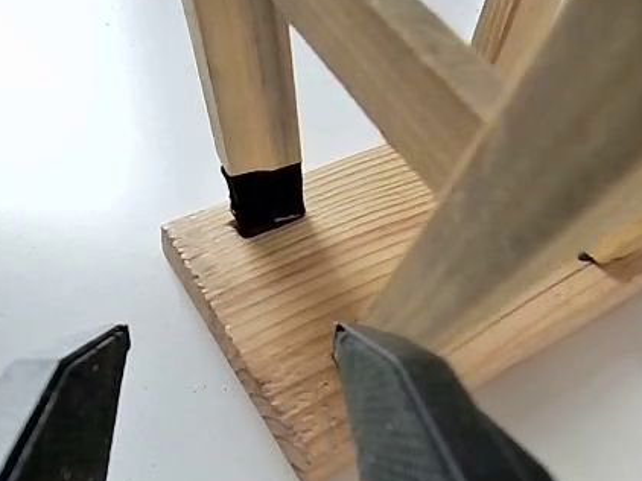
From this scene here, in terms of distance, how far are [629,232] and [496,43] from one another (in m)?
0.10

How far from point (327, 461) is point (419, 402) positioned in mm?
104

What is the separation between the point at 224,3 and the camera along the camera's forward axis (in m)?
0.15

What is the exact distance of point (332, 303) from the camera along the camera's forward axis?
0.627ft

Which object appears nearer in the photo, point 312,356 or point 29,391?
point 29,391

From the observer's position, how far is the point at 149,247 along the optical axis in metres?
0.23

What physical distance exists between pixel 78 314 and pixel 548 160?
188mm

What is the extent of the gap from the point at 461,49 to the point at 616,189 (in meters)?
0.04

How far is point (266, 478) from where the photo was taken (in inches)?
6.21

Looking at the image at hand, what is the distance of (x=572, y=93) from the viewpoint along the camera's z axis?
7.9 cm

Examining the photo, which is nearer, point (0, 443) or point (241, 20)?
point (0, 443)

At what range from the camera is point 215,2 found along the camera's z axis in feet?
0.50

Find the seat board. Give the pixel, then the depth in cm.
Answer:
(273, 300), 18.9 cm

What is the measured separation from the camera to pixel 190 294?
0.21 m

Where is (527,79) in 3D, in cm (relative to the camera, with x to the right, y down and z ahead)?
(3.2, -2.5, 8.4)

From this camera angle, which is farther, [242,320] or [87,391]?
[242,320]

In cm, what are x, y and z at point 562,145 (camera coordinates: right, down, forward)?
(3.7, -1.4, 8.2)

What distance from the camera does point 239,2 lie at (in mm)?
154
